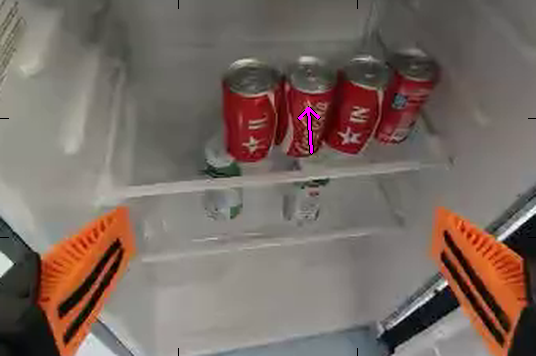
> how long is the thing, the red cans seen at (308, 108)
Around 10.7 cm
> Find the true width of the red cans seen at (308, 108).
Around 4.4 cm
